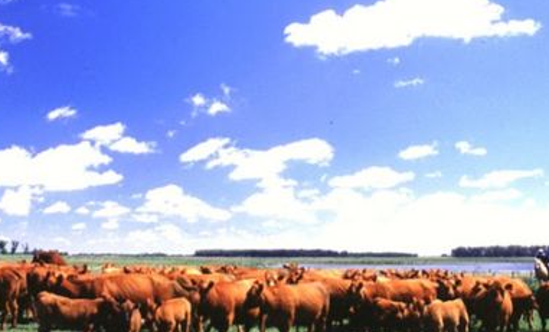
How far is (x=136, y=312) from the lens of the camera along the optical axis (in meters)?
16.4

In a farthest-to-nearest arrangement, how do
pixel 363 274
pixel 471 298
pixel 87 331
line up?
1. pixel 363 274
2. pixel 471 298
3. pixel 87 331

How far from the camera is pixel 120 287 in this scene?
68.6ft

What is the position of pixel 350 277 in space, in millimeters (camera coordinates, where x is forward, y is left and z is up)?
(26381, -3110, -4615)

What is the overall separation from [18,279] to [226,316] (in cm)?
971

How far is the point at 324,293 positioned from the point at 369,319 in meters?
1.56

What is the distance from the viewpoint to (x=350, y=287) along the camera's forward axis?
69.5 ft

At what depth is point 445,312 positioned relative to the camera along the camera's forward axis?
729 inches

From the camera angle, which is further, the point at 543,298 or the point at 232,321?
the point at 543,298

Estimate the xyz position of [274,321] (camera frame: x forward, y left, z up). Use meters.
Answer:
(18.89, 0.02, -4.63)

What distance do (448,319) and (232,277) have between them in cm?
937

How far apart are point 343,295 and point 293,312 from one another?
121 inches

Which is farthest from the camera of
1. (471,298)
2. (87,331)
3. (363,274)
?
(363,274)

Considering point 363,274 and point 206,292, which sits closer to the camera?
point 206,292

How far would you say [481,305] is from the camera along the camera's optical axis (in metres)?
19.9

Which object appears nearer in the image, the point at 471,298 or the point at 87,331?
the point at 87,331

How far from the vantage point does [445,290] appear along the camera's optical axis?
23.0 m

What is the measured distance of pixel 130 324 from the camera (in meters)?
16.0

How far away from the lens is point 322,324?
69.0 ft

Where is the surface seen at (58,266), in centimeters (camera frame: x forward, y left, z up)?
(3146, 1104, -514)

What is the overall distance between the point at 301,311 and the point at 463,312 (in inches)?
188

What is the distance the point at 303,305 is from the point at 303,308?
87 mm

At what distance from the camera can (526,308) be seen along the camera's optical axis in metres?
21.5
